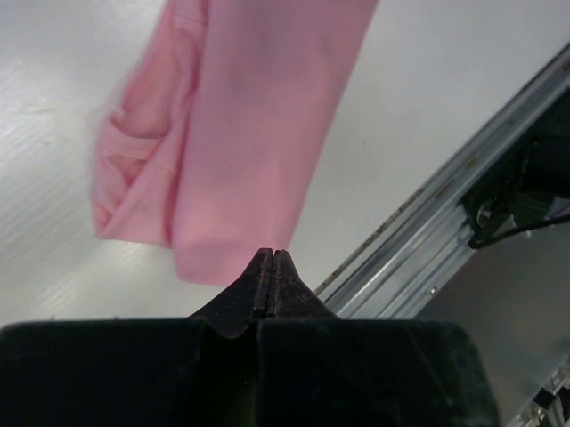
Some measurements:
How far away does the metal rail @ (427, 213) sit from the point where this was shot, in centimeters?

34.7 centimeters

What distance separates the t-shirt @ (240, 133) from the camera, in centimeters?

21.0 centimeters

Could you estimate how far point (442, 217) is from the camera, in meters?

0.358 meters

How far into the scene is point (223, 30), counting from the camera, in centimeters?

19.4 centimeters

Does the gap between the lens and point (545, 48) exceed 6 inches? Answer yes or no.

yes

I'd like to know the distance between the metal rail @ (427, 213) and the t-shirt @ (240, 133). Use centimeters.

22.2 centimeters

